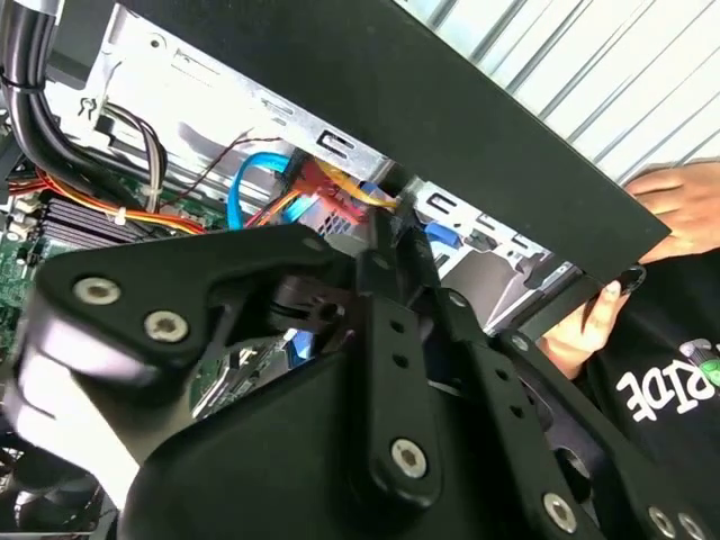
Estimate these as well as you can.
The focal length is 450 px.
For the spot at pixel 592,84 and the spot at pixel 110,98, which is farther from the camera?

the spot at pixel 592,84

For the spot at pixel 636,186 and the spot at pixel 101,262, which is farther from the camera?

the spot at pixel 636,186

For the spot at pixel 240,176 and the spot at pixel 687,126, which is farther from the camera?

the spot at pixel 687,126

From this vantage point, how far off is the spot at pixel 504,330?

12.3 cm

